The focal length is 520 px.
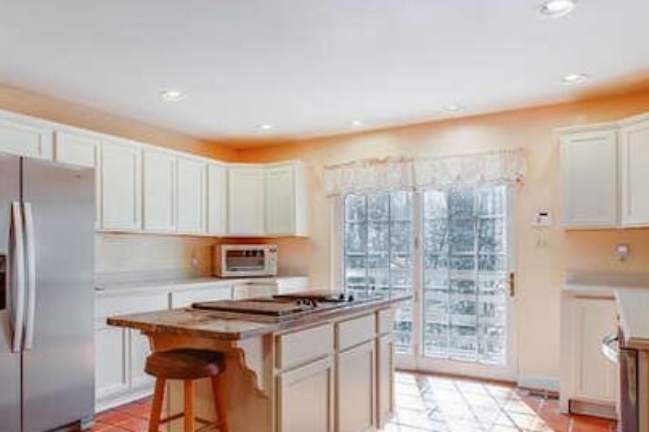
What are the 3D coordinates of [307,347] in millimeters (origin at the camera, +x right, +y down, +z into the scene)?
(-83, 618, 2380)

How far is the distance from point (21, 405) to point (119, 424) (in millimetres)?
732

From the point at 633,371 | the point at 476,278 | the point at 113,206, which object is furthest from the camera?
the point at 476,278

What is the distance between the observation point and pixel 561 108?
455cm

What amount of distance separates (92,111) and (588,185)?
406 centimetres

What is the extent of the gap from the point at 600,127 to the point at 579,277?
3.86ft

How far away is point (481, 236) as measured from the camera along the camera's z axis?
16.0 ft

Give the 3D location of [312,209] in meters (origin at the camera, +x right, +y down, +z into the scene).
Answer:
(-0.14, -0.06, 5.60)

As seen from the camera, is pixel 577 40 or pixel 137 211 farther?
pixel 137 211

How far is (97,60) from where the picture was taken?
10.6ft

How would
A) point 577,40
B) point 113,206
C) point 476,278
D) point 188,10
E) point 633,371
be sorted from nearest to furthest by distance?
point 633,371, point 188,10, point 577,40, point 113,206, point 476,278

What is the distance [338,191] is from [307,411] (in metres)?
3.26

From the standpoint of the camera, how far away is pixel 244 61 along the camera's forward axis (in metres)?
3.37

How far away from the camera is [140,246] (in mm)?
4677

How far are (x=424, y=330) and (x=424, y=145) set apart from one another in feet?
5.79

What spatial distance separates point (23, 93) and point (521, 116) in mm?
4069

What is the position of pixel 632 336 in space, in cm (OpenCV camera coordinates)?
(89, 36, 159)

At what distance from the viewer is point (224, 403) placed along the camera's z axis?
2227mm

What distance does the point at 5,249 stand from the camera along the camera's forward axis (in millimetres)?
2822

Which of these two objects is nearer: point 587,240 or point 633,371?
point 633,371

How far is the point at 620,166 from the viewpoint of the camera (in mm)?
4048

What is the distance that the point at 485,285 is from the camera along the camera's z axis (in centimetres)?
482

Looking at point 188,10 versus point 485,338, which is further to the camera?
point 485,338
